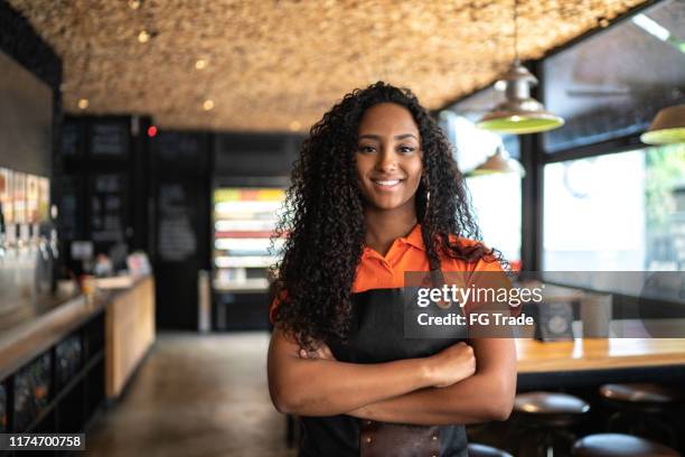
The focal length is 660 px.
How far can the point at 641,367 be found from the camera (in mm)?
2785

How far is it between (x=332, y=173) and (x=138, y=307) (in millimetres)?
5895

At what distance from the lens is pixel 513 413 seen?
116 inches

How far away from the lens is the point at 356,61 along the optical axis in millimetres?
5578

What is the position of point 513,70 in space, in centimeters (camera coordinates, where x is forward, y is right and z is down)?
(340, 88, -82)

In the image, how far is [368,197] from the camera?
1319 mm

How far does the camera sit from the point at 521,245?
5.98m

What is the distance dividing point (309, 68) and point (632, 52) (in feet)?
8.68

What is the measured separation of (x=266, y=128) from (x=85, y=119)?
7.76 ft

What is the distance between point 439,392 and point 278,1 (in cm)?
338

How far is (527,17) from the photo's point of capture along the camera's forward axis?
175 inches

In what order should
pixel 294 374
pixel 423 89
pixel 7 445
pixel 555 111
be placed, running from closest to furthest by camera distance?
1. pixel 294 374
2. pixel 7 445
3. pixel 555 111
4. pixel 423 89

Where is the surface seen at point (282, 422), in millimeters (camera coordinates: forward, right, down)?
(4887, -444, 1439)

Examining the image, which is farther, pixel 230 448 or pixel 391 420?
pixel 230 448

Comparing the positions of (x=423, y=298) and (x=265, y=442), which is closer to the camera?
(x=423, y=298)

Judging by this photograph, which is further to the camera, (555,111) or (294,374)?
(555,111)

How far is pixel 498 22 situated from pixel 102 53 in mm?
3104

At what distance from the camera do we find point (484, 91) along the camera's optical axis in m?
6.84

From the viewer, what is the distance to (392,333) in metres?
1.29

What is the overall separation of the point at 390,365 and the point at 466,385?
0.52ft

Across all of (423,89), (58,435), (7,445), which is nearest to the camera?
(7,445)

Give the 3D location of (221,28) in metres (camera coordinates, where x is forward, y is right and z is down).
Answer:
(4.65, -0.86, -1.41)

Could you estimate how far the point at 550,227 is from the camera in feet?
19.1
